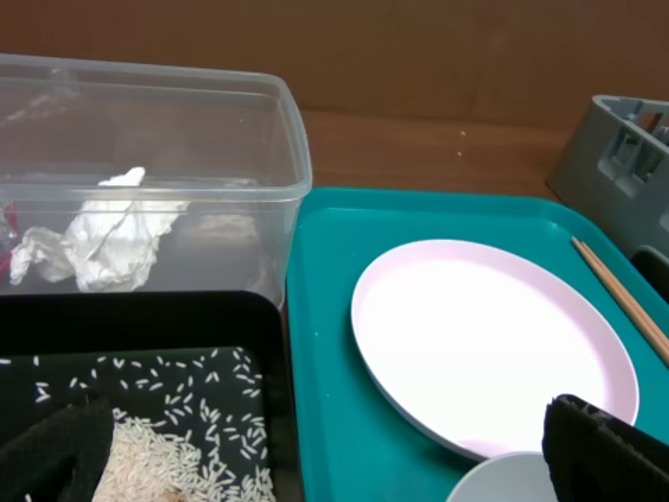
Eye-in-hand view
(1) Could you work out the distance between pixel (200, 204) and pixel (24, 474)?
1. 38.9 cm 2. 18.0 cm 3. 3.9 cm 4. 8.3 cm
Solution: 2.
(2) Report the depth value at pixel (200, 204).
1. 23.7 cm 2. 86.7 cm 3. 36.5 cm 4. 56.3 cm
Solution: 1.
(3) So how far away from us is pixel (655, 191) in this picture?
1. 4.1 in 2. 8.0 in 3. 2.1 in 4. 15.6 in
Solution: 4.
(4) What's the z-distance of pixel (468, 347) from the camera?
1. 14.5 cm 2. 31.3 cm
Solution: 2.
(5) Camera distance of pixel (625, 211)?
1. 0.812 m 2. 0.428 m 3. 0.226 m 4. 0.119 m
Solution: 2.
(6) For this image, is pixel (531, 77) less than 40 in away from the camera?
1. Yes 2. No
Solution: 1.
